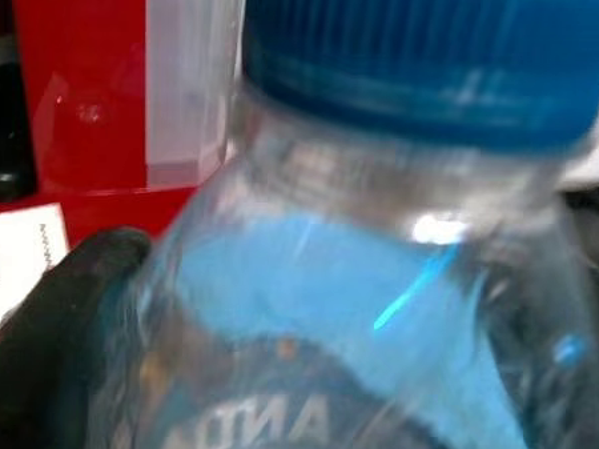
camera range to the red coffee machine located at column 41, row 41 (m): 0.269
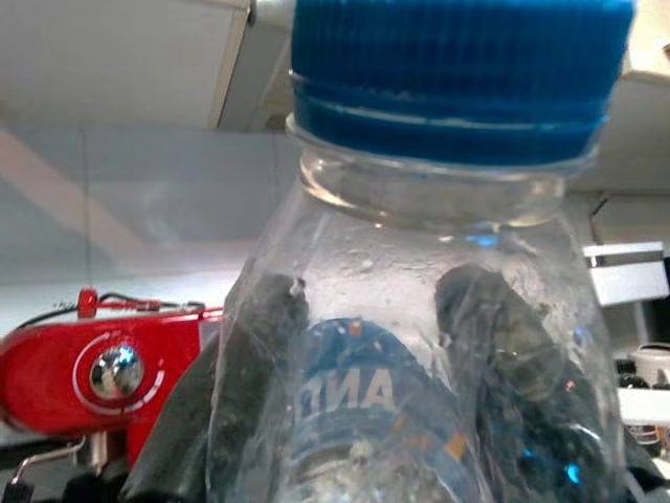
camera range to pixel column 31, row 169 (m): 0.554
